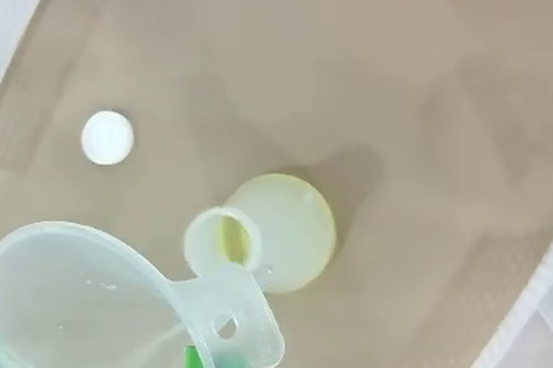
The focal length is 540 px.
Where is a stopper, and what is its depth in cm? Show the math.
Pixel: (108, 138)
Edges: (107, 110), (107, 165)
Span in the image = 165 - 110 = 55 px
True span ~ 5.6 cm
Depth = focal length * true span / span in the image = 540 * 5.6 / 55 = 55.0 cm
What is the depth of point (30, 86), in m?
0.566
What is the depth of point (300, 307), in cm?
47.6
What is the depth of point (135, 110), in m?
0.520
